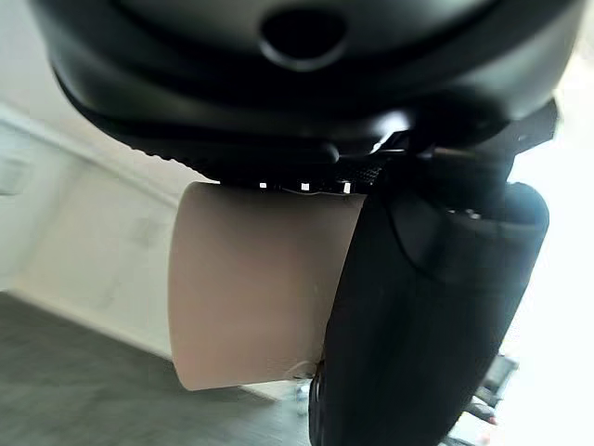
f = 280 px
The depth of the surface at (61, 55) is 0.047m.
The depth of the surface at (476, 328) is 0.062m.
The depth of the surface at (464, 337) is 0.063m.
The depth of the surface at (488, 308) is 0.060m.
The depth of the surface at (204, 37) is 0.045m.
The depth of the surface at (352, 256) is 0.079m.
